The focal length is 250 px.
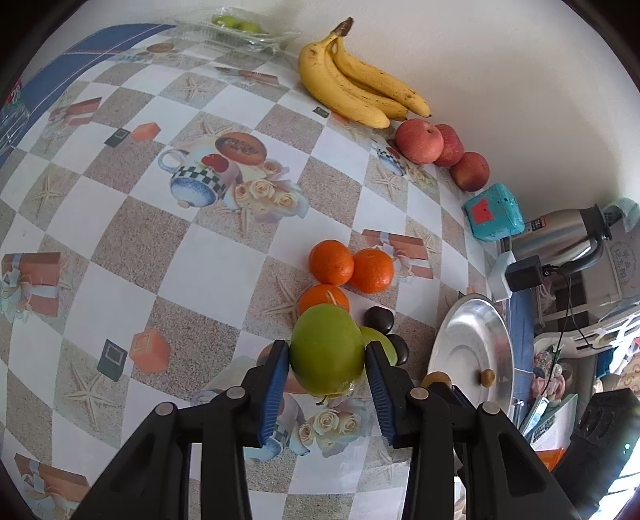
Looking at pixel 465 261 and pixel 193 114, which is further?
pixel 465 261

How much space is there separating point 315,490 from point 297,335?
5.88 inches

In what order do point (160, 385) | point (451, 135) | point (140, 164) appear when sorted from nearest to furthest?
point (160, 385) < point (140, 164) < point (451, 135)

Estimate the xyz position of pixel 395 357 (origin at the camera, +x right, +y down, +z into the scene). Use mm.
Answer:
(55, 58, 178)

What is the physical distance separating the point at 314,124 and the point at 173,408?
0.965 feet

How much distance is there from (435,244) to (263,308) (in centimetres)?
22.7

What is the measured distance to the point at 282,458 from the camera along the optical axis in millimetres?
148

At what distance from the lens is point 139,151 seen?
14.9 centimetres

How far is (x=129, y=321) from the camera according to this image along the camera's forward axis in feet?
0.413

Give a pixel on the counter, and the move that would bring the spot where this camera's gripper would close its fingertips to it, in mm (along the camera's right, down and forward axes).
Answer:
[120,224], offset (-154, -78, 4)

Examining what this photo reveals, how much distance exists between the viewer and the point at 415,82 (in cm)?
30.1

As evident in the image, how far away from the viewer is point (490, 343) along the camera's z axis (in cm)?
29.4

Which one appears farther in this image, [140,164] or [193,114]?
[193,114]

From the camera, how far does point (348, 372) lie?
11.0 cm

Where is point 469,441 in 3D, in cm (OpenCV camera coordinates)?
(5.1, 5.6, 6.2)

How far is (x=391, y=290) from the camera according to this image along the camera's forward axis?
0.235 m

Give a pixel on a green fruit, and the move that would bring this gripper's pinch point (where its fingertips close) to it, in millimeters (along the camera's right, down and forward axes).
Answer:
(327, 348), offset (2, -5, -23)

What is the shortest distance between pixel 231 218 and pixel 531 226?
0.558 m

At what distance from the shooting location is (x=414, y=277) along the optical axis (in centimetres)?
25.4
